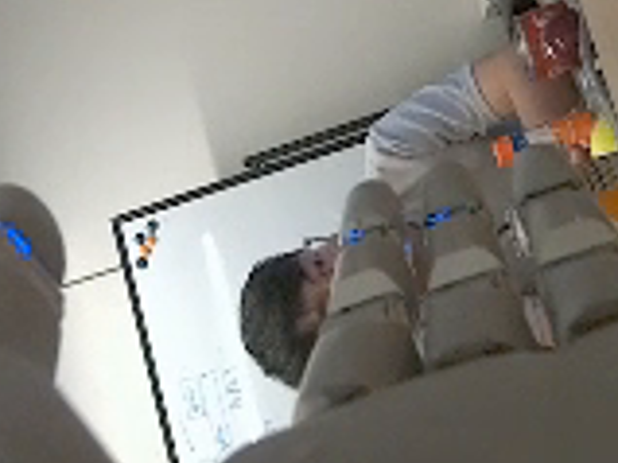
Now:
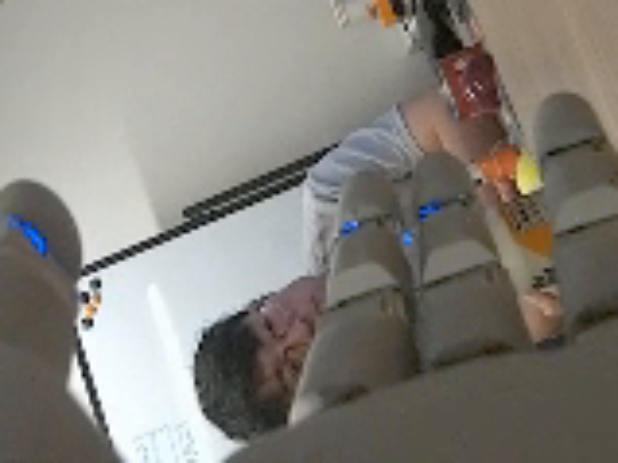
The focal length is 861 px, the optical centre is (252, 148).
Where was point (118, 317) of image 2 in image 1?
[172, 261]
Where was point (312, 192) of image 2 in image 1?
[376, 147]
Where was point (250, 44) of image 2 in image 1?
out of view
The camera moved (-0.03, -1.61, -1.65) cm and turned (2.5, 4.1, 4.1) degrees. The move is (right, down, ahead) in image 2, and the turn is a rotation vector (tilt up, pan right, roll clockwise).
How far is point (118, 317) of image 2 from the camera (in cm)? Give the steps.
In image 1: (172, 261)
Lens distortion: small, but non-square pixels can throw off triangulation
Depth by eye ≈ 207.2 cm
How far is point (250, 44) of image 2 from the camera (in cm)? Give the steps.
In image 1: out of view, so can't triangulate
Depth by eye ≈ 239.5 cm
